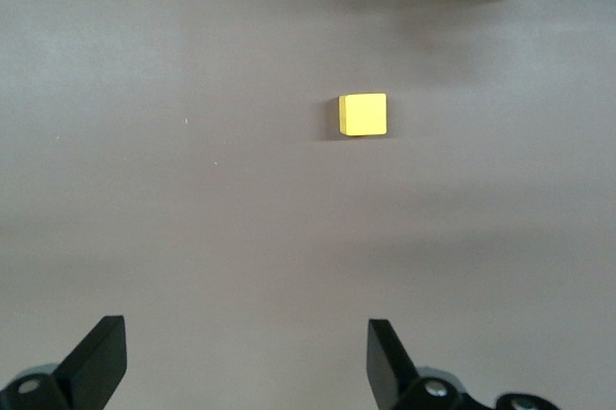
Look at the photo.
Can the hand, opened 2.8 centimeters, get around the yellow block at x=361, y=111? Answer yes or no. no
How far is the yellow block at x=361, y=111 from where the picture was taken? [centimeters] 50 centimeters.
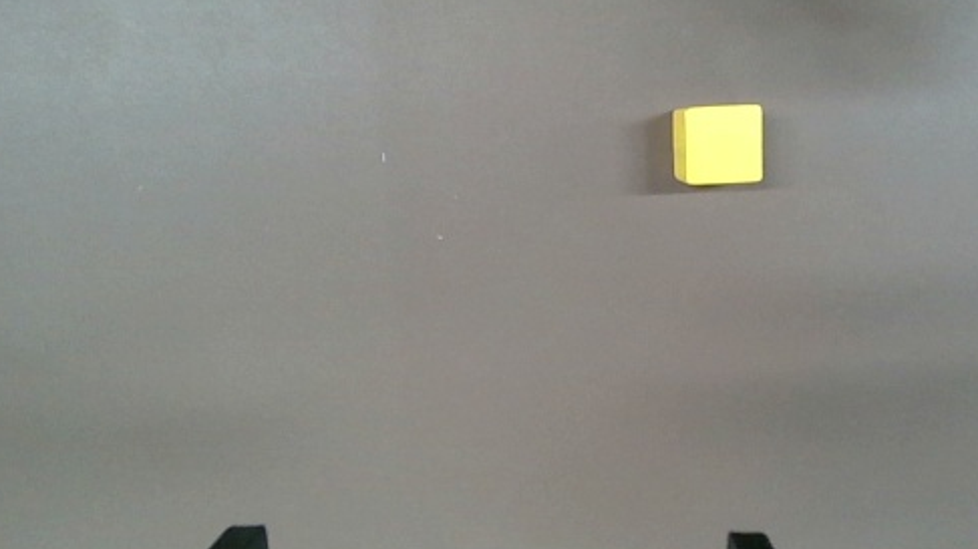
How far is the yellow block at x=719, y=139 from where the picture was taken? [centimeters] 50 centimeters.
